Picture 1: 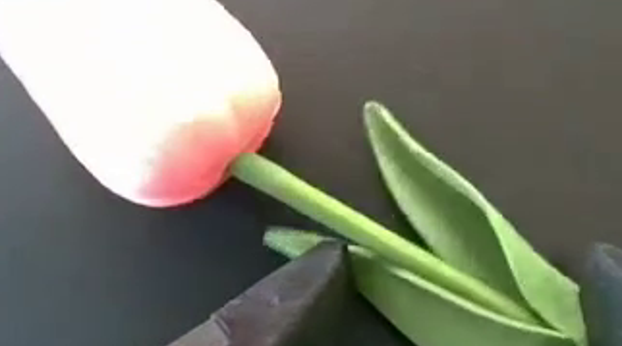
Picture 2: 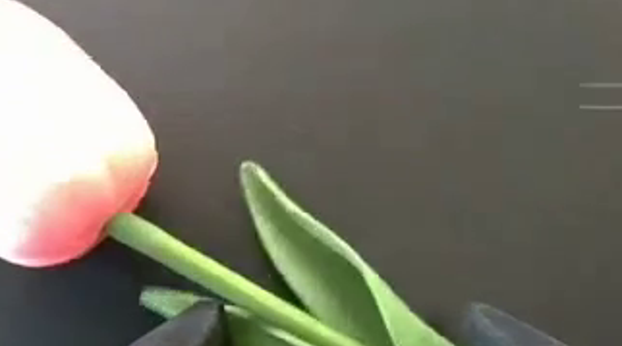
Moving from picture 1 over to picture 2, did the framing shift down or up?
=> Up.
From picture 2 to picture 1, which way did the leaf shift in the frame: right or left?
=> Right.
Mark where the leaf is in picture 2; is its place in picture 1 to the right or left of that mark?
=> Right.
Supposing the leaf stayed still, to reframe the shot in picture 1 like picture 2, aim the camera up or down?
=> Up.
